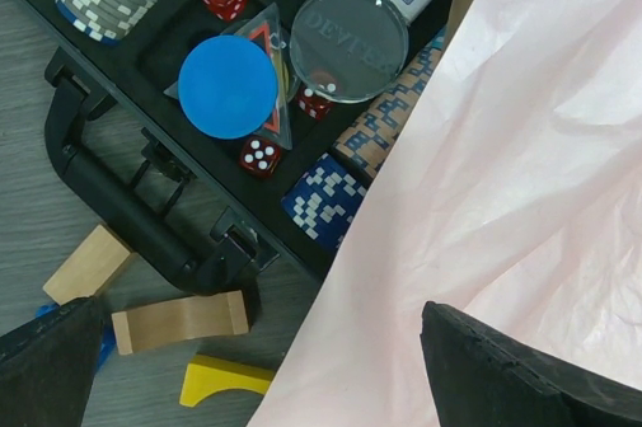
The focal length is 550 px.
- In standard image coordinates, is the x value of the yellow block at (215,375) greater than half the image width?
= no
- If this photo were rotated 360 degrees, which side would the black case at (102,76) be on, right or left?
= left
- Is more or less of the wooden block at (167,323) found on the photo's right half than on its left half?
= less
